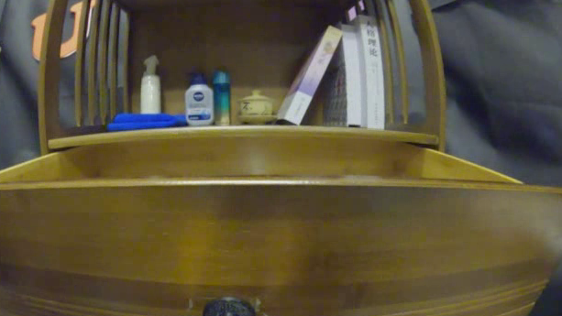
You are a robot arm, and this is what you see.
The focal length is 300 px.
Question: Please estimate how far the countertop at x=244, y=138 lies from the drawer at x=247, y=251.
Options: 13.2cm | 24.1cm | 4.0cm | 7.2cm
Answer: 24.1cm

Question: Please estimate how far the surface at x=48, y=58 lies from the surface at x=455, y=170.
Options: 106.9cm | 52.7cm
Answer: 52.7cm

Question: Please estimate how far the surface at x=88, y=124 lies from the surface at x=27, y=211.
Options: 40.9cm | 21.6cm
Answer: 40.9cm

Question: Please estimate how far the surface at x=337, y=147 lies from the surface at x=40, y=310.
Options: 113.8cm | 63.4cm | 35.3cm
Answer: 35.3cm

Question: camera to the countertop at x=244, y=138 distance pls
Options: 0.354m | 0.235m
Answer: 0.354m

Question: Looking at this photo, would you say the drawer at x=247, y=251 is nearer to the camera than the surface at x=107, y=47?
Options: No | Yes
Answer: Yes

